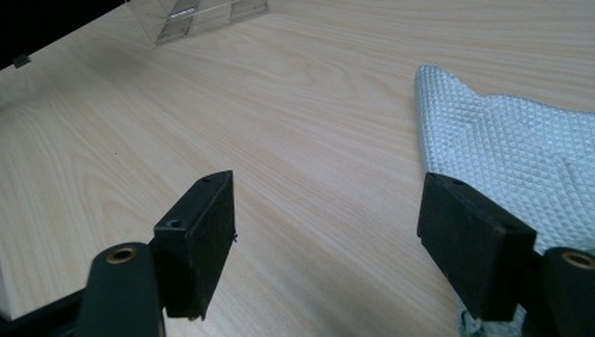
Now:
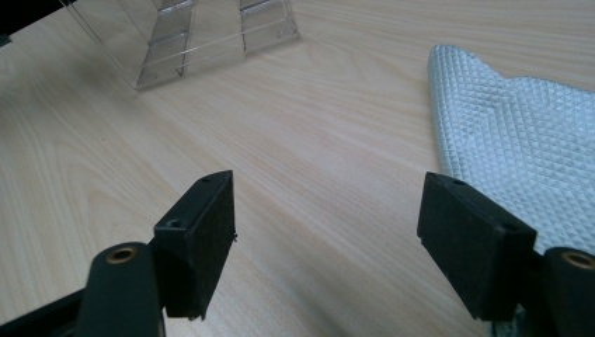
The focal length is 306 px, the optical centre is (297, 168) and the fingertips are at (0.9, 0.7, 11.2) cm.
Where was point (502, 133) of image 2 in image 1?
[478, 146]
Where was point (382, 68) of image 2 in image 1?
[374, 85]
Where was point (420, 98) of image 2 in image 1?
[407, 114]
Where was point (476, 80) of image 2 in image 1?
[455, 98]
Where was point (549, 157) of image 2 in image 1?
[519, 168]
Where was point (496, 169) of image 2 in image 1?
[472, 179]
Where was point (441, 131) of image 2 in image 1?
[424, 144]
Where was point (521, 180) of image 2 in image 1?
[494, 189]
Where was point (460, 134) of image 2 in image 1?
[442, 147]
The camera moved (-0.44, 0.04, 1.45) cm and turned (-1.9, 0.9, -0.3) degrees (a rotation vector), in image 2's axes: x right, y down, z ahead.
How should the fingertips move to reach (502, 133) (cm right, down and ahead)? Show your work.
Same point in image 1: (478, 146)
Lens distortion: small
Corrected for the turn = (478, 146) rotated by (1.9, -0.9, 0.3) degrees = (472, 137)
Disparity in x = 472 - 502 = -30 px
Pixels from centre = 472 - 297 = 175 px
Depth = (focal length * move right - pixels from centre * move ahead) / disparity = (306 * (-0.44) - 175 * 1.45) / (-30) = (-134.64 - 253.75) / (-30) = -388.39 / (-30) = 12.9 cm
Right of the camera = (x - centre x) * depth / focal length = (502 - 297) * 12.9 / 306 = 8.6 cm
Down from the camera = (y - centre y) * depth / focal length = (133 - 168) * 12.9 / 306 = -1.5 cm
From the fingertips = (right, down, depth) - fingertips = (8.6, -1.5, 12.9) - (0.9, 0.7, 11.2) = (7.7, -2.2, 1.7) cm
Between the fingers? no
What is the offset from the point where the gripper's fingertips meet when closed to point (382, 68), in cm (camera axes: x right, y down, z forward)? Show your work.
Same point in image 1: (374, 85)
Lens distortion: small
Corrected for the turn = (374, 85) rotated by (1.9, -0.9, 0.3) degrees = (370, 75)
Disparity in x = 370 - 382 = -12 px
Pixels from centre = 370 - 297 = 73 px
Depth = (focal length * move right - pixels from centre * move ahead) / disparity = (306 * (-0.44) - 73 * 1.45) / (-12) = (-134.64 - 105.85) / (-12) = -240.49 / (-12) = 20.0 cm
Right of the camera = (x - centre x) * depth / focal length = (382 - 297) * 20.0 / 306 = 5.6 cm
Down from the camera = (y - centre y) * depth / focal length = (68 - 168) * 20.0 / 306 = -6.5 cm
From the fingertips = (right, down, depth) - fingertips = (5.6, -6.5, 20.0) - (0.9, 0.7, 11.2) = (4.7, -7.2, 8.8) cm
Between the fingers? no
